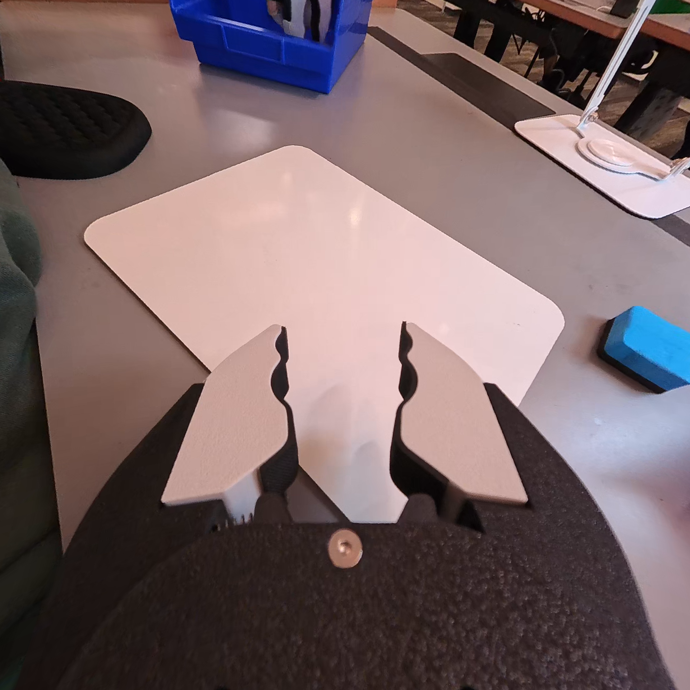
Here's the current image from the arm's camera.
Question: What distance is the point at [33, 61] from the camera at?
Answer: Maybe 34.7 cm.

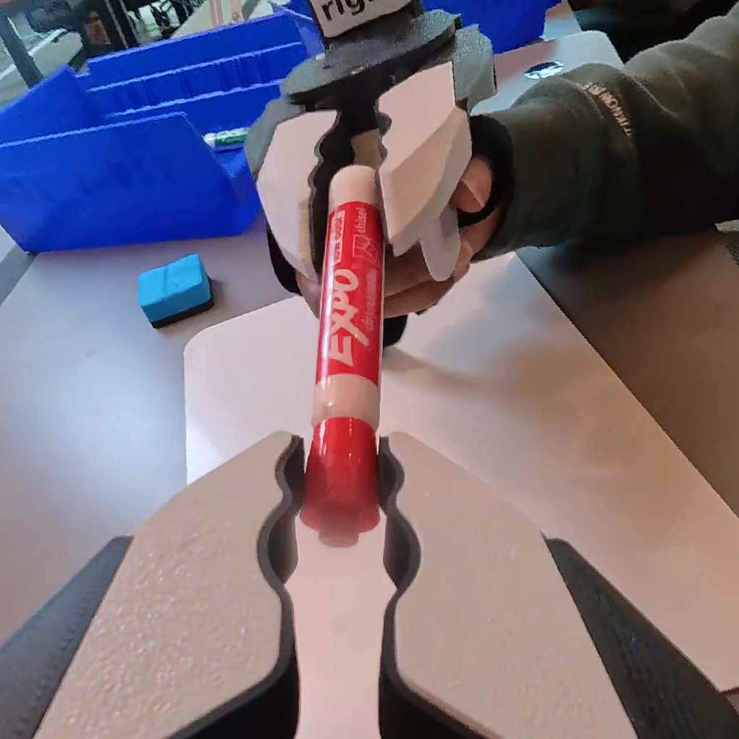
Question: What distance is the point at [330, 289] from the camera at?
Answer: Maybe 16.3 cm.

